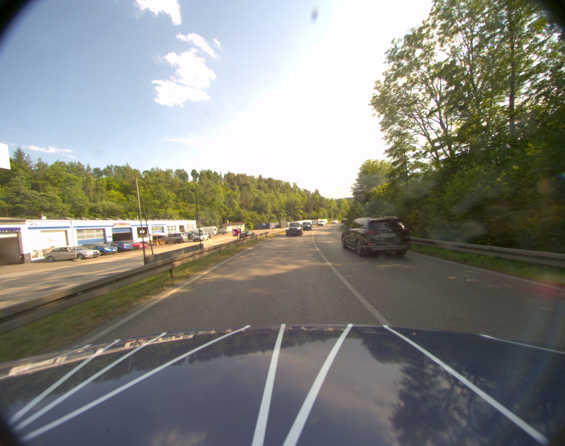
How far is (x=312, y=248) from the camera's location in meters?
12.9

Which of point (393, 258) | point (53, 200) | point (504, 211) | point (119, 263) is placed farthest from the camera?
point (53, 200)

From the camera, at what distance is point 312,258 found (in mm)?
9258

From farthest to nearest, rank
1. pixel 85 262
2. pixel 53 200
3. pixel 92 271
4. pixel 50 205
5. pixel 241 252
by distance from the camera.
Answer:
pixel 53 200 > pixel 50 205 > pixel 85 262 > pixel 92 271 > pixel 241 252

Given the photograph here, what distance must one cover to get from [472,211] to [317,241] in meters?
10.2

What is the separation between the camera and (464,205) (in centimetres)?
898

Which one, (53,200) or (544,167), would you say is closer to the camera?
(544,167)

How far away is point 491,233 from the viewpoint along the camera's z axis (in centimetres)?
776

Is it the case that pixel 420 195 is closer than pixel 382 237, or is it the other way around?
pixel 382 237

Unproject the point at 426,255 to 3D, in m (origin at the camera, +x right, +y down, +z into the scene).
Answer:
(4.44, 0.93, 6.19)

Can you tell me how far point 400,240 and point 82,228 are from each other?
33702mm

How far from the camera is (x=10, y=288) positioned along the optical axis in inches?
384

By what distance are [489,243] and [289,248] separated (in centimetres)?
915

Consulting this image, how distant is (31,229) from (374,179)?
154 feet

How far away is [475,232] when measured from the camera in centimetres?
805

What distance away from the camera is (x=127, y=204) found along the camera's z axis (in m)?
71.6

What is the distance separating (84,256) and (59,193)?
6248 centimetres

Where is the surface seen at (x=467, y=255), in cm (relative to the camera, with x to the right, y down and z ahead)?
(643, 104, 692)

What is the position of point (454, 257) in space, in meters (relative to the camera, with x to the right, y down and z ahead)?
(6.36, 1.22, 7.40)

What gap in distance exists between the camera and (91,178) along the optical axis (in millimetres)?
65194

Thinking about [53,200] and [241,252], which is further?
[53,200]

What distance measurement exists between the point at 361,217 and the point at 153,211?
73.7 meters

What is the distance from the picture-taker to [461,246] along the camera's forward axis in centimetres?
797
